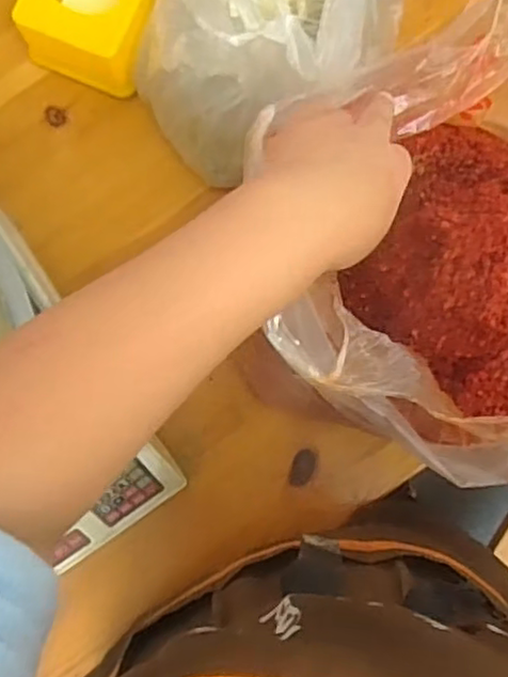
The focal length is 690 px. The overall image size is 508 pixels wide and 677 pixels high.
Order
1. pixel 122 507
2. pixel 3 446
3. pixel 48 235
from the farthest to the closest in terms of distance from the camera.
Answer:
pixel 48 235, pixel 122 507, pixel 3 446

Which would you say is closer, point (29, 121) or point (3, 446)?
point (3, 446)

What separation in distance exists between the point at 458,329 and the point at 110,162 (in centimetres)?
42.5

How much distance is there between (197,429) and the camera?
0.69 metres

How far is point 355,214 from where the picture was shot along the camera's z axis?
1.187 feet

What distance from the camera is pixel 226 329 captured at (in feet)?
1.04

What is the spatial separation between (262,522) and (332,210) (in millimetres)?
405

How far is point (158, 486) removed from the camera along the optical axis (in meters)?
0.64

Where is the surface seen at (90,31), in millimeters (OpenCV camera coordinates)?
(-160, -299, 689)

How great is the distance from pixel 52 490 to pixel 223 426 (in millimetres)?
416

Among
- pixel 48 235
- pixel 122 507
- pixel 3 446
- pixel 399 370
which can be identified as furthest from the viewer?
pixel 48 235

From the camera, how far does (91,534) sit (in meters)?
0.64

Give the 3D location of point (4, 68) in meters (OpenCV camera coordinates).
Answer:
(-0.274, -0.296, 0.777)

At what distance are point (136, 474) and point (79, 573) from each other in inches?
4.47

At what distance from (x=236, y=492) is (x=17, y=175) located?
393 mm

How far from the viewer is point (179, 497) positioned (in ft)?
2.22

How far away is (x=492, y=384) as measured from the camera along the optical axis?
551 millimetres

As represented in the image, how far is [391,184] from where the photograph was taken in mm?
387

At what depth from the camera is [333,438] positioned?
0.69 meters

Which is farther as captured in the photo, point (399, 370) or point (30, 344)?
point (399, 370)

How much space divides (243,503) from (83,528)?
0.505 feet

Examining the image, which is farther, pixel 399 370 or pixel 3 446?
pixel 399 370

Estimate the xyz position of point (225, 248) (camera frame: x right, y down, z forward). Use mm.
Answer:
(-13, -41, 321)
